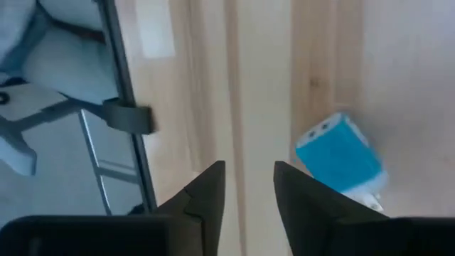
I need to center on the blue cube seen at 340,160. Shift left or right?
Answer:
right
